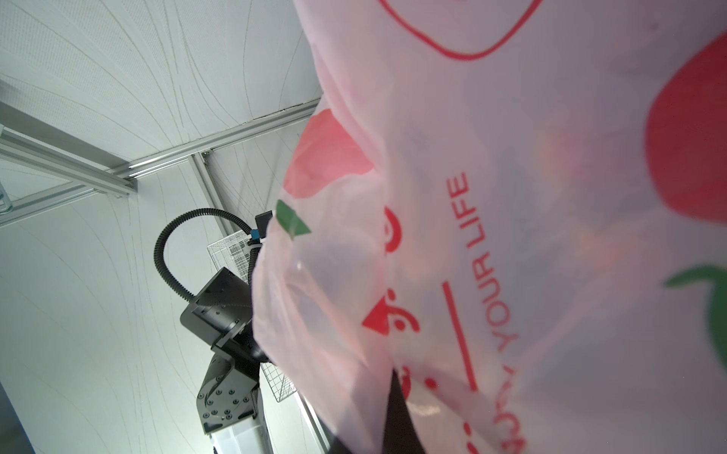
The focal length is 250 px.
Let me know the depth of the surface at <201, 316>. 30.5 cm from the camera.
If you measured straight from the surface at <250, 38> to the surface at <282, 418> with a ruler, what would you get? About 81.1 cm, straight-line.
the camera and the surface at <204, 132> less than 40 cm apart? No
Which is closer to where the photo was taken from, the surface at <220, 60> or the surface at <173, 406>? The closer one is the surface at <220, 60>.
